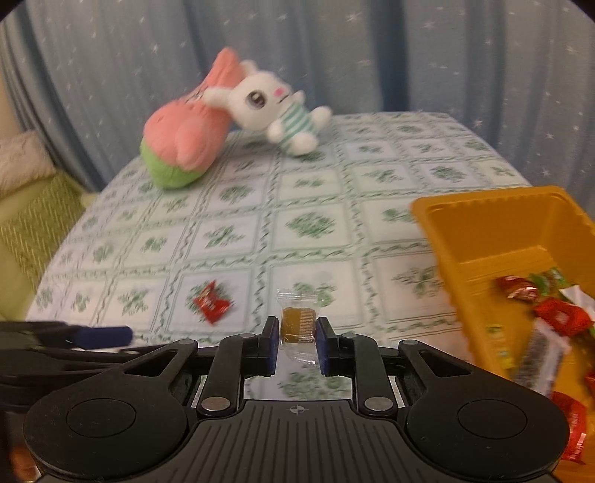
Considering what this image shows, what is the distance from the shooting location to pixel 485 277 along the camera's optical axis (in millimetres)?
223

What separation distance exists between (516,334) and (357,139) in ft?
1.286

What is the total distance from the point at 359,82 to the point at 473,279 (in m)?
0.487

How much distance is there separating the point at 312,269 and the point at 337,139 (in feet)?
0.969

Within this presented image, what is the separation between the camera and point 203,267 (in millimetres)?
292

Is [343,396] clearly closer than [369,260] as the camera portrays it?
Yes

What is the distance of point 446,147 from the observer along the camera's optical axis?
0.397m

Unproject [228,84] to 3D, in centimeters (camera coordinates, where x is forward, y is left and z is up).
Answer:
(36.4, 10.6, 27.0)

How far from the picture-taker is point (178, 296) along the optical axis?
269mm

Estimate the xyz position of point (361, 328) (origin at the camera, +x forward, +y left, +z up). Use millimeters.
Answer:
(216, -53, -58)

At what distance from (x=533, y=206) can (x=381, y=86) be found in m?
0.448

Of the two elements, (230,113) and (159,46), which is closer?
(230,113)

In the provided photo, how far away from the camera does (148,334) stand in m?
0.241

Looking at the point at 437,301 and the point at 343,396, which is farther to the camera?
the point at 437,301

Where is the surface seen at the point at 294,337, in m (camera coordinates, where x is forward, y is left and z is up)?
(0.128, 0.001, -0.038)

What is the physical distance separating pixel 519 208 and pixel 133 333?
0.413 m

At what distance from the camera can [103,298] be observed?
11.16 inches

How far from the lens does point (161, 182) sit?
39.7cm

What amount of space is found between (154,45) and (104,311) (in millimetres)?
753

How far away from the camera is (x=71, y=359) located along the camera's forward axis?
10.2 centimetres

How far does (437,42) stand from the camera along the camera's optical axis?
0.429 m

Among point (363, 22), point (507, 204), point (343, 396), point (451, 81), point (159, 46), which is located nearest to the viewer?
point (343, 396)

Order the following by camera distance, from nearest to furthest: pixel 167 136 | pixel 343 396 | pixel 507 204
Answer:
pixel 343 396, pixel 507 204, pixel 167 136
